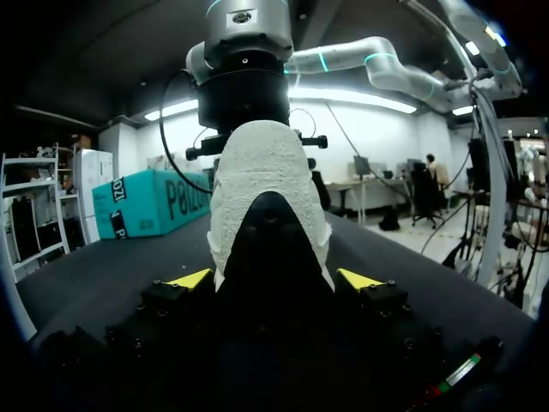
1. what's the gap in depth from the spot at pixel (248, 196) to the spot at pixel (384, 197)
About 3.48m further away.
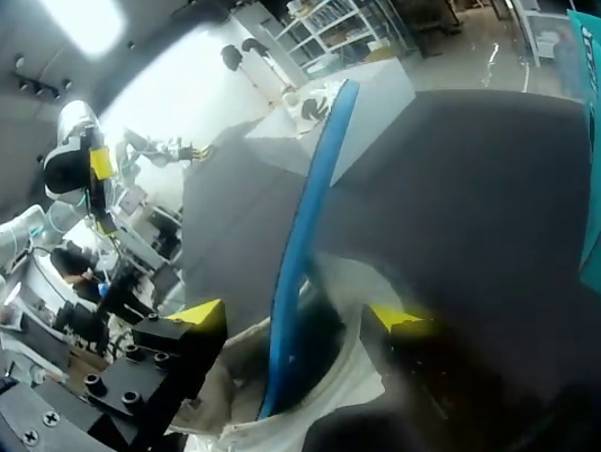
2. what's the gap in depth from the spot at pixel (367, 26) to the spot at pixel (200, 87)
About 1.33m further away.
